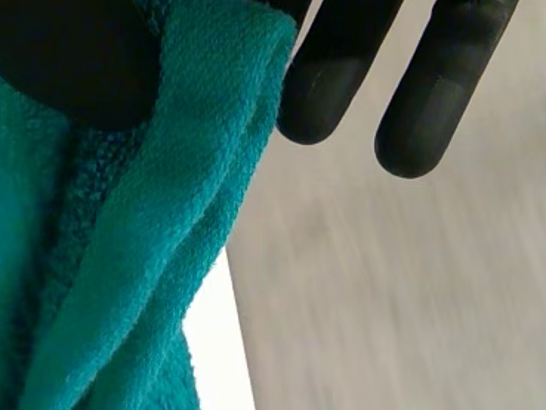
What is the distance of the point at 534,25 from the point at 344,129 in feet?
0.761

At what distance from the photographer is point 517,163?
23.98 inches

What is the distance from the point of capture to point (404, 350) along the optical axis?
60.3 cm

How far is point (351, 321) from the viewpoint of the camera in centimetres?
62.5

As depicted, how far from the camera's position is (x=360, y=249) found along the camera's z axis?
0.639m

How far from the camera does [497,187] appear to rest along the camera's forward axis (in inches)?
23.99

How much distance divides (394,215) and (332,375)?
0.178 metres

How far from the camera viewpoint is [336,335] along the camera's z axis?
0.627m

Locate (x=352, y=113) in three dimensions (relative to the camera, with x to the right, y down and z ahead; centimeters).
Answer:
(9.2, -10.7, 67.6)

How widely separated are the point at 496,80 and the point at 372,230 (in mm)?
209

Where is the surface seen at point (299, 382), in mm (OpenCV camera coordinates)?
(27, 185, 628)

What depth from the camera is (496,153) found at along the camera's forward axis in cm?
61.7

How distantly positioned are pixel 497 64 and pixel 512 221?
17.3 cm

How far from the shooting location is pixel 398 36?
680 millimetres

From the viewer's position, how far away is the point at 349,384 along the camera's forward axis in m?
0.612

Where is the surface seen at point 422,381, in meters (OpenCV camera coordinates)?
(0.144, 0.170, 0.591)

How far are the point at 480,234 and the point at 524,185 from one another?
66 mm

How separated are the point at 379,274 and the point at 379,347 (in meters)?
0.073
